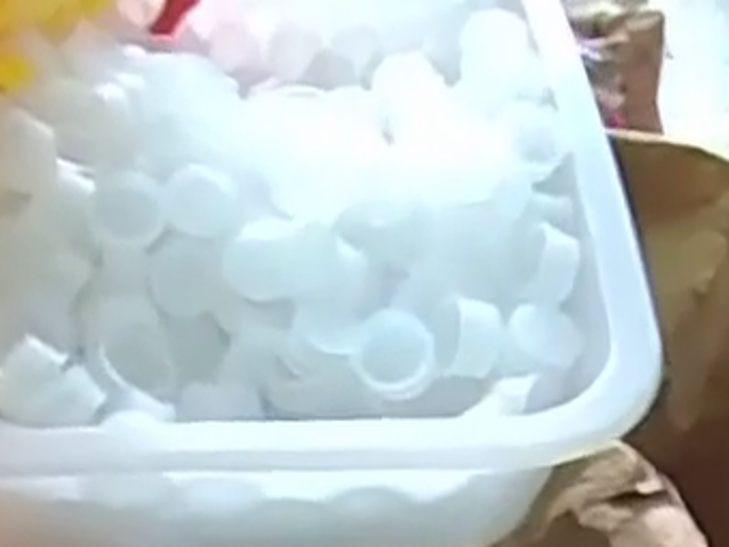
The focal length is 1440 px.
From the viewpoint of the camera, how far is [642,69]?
4.944 feet

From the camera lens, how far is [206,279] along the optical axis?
0.528m

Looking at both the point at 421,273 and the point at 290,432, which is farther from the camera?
the point at 421,273

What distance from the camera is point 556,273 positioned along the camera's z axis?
0.511 m

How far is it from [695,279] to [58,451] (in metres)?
0.532

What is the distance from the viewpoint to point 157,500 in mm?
454

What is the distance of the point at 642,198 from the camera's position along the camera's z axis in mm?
852

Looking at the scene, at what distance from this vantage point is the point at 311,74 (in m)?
0.680

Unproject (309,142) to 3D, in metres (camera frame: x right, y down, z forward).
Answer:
(-0.021, -0.051, 0.555)

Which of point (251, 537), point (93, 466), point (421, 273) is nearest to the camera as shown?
point (93, 466)

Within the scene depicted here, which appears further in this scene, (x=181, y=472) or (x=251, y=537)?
(x=251, y=537)

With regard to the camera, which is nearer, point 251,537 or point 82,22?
point 251,537

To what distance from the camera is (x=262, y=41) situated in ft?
2.349

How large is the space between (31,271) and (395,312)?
0.132 m

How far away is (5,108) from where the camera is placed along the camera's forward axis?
20.75 inches

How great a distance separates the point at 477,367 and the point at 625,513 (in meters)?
0.215

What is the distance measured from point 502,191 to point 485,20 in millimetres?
131

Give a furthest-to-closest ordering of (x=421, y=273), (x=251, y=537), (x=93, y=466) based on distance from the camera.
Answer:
(x=421, y=273), (x=251, y=537), (x=93, y=466)

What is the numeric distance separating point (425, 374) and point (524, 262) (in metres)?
0.057

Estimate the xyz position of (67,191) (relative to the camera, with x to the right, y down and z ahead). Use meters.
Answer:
(-0.108, -0.030, 0.523)

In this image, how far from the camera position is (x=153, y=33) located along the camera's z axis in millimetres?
683

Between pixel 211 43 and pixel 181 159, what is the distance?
18.0cm

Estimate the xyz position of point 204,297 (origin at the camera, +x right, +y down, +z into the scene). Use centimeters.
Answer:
(-5.9, 0.9, 52.8)
